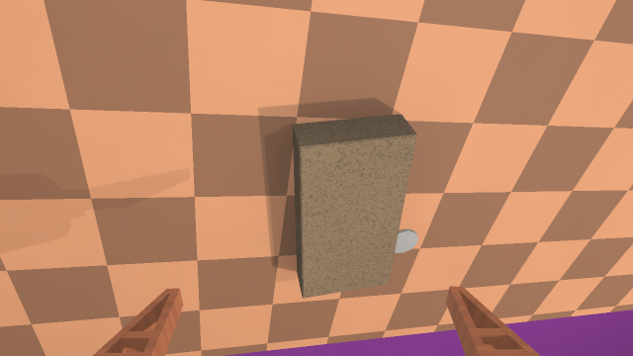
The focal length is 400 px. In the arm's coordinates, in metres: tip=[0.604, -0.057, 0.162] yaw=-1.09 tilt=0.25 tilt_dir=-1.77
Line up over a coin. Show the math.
Coin: at (406, 240)
Spot straight below the gripper: (269, 106)
Offset right in the image ≈ 0.088 m
Offset up in the image ≈ -0.113 m
Image right, in the arm's axes = (cos(yaw), sin(yaw)) = (cos(-1.09), sin(-1.09)) = (0.462, -0.887)
Image up, in the arm's axes = (-sin(yaw), cos(yaw)) = (0.887, 0.462)
Move = offset right × image right + offset up × image up = 0.088 × (0.462, -0.887) + (-0.113) × (0.887, 0.462) = (-0.060, -0.130) m
New position = tip + move = (0.604, -0.057) + (-0.060, -0.130) = (0.544, -0.187) m
Distance to move = √((-0.060)² + (-0.130)²) = 0.143 m
Lined up to begin with (within 0.02 m)? 0.143 ≥ 0.02, so no
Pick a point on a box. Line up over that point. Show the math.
Box: at (349, 200)
Spot straight below the gripper: (269, 106)
Offset right in the image ≈ 0.037 m
Offset up in the image ≈ -0.048 m
Image right, in the arm's axes = (cos(yaw), sin(yaw)) = (cos(-1.09), sin(-1.09)) = (0.462, -0.887)
Image up, in the arm's axes = (-sin(yaw), cos(yaw)) = (0.887, 0.462)
Move = offset right × image right + offset up × image up = 0.037 × (0.462, -0.887) + (-0.048) × (0.887, 0.462) = (-0.025, -0.055) m
New position = tip + move = (0.604, -0.057) + (-0.025, -0.055) = (0.579, -0.112) m
Distance to move = √((-0.025)² + (-0.055)²) = 0.060 m
Lined up to begin with (within 0.02 m)? 0.060 ≥ 0.02, so no
